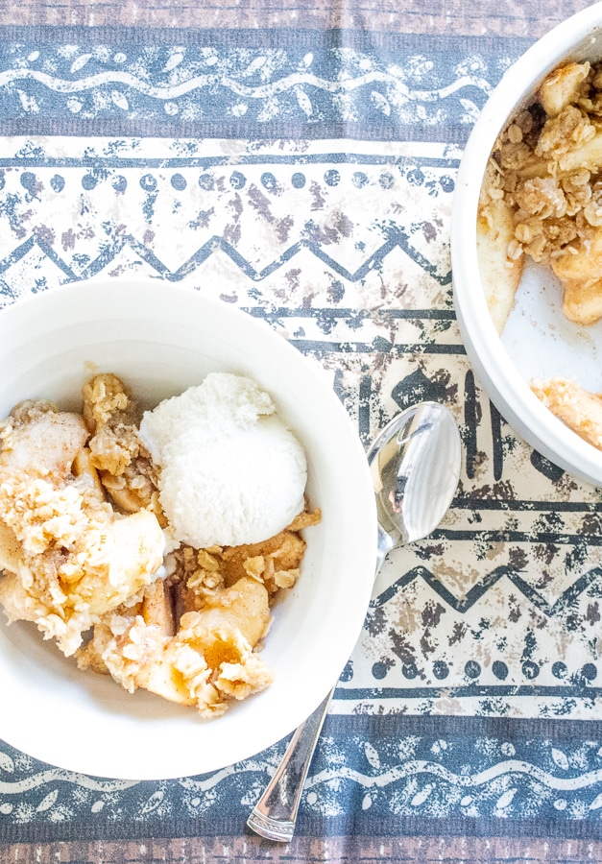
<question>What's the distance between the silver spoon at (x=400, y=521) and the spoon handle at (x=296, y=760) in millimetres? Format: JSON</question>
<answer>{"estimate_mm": 95}</answer>
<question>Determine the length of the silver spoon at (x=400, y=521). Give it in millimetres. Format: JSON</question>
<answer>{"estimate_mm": 171}</answer>
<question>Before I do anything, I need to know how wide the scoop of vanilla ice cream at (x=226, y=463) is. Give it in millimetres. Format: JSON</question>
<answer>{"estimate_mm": 56}</answer>
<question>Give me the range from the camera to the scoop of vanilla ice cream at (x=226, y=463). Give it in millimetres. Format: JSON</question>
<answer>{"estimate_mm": 402}</answer>
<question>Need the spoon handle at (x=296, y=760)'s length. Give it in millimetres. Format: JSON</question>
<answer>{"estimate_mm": 119}</answer>
